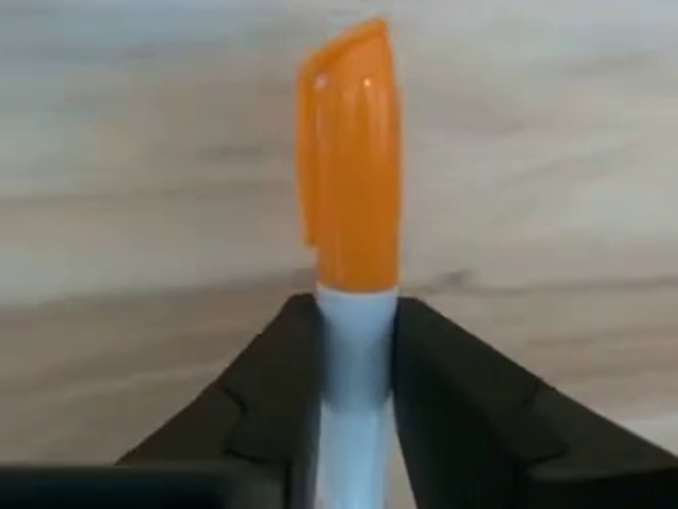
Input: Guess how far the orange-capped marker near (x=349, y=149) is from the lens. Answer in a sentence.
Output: The distance between the camera and the orange-capped marker near (x=349, y=149) comes out to 3.8 in.
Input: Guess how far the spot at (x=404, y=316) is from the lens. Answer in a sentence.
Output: The distance between the camera and the spot at (x=404, y=316) comes out to 3.9 in.
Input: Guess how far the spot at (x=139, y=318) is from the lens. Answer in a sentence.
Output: The distance between the camera and the spot at (x=139, y=318) comes out to 4.9 in.
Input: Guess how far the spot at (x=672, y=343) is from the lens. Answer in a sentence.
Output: The distance between the camera and the spot at (x=672, y=343) comes out to 6.3 in.
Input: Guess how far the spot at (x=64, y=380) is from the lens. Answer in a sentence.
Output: The distance between the camera and the spot at (x=64, y=380) comes out to 4.8 in.
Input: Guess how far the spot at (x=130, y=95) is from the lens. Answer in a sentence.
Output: The distance between the camera and the spot at (x=130, y=95) comes out to 4.5 in.
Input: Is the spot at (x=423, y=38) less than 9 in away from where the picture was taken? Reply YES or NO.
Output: YES.
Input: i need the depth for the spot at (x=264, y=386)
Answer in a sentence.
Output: The spot at (x=264, y=386) has a depth from the camera of 2.9 in.
